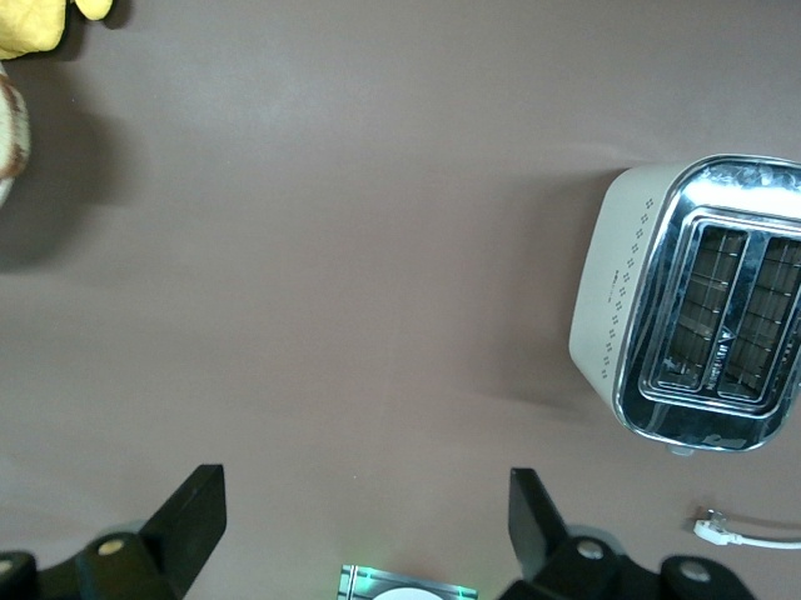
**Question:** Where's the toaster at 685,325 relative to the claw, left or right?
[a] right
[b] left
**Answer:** [a]

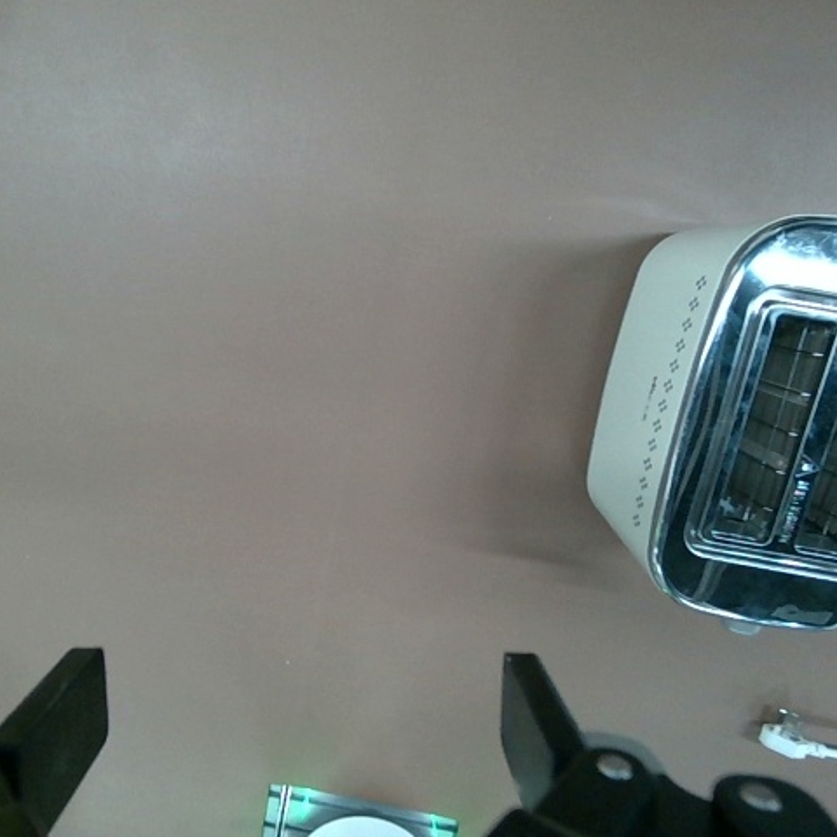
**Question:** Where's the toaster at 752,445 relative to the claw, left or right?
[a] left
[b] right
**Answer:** [b]

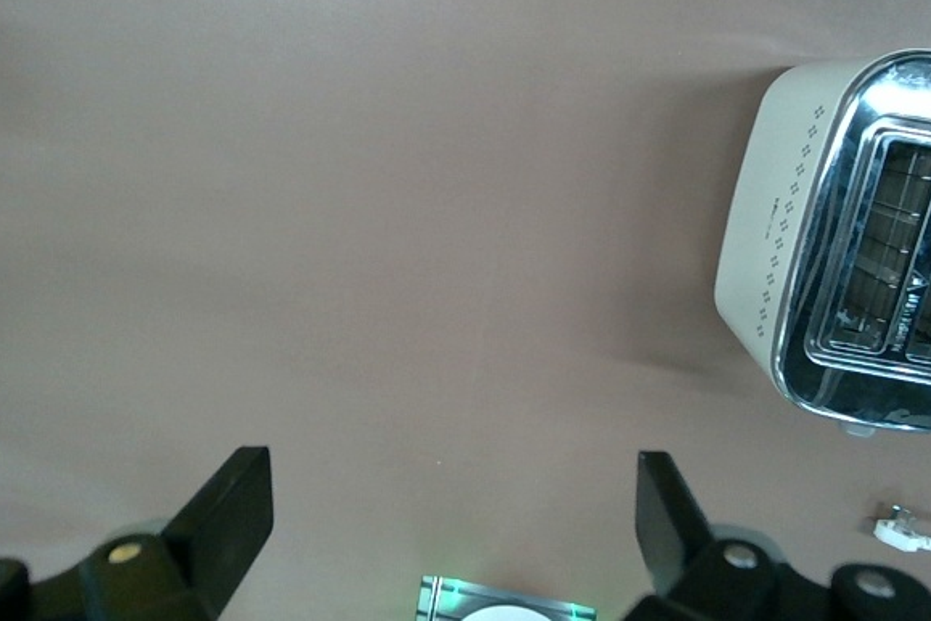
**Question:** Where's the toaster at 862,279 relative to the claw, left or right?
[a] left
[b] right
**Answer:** [b]

